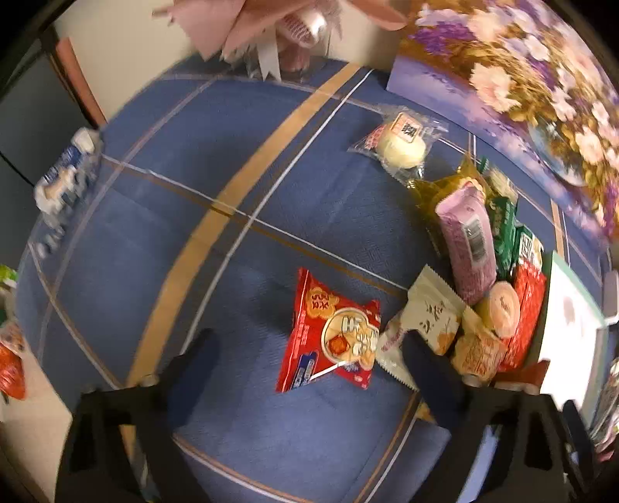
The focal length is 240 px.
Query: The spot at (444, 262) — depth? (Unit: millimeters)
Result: 200 millimeters
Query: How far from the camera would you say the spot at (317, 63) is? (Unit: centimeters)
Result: 29.2 centimeters
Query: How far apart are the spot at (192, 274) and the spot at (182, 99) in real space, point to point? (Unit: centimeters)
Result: 31.8 centimeters
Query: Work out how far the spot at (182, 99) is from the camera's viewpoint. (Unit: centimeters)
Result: 28.2 centimeters
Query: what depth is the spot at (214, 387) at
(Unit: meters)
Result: 0.163 meters
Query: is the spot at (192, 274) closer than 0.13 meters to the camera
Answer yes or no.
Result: no
